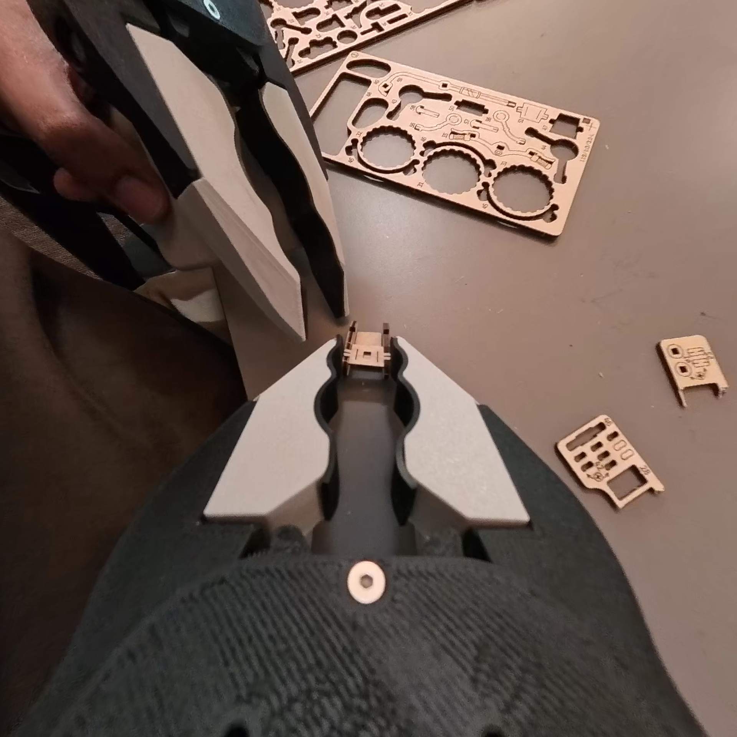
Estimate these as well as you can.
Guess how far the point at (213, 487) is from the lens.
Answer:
6.9 cm
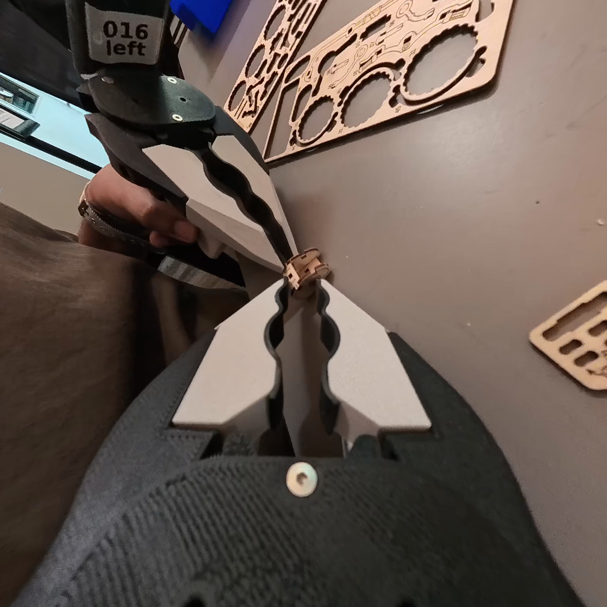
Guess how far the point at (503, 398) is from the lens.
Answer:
9.2 cm
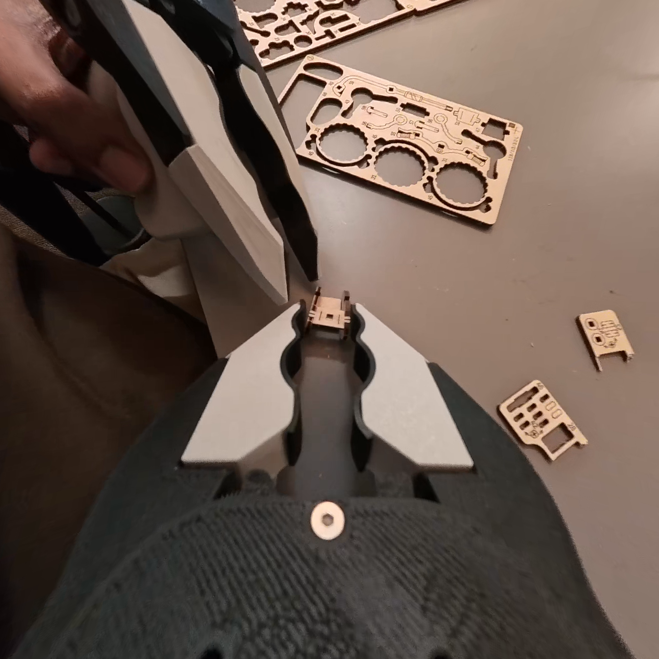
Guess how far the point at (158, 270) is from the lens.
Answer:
26.0 cm
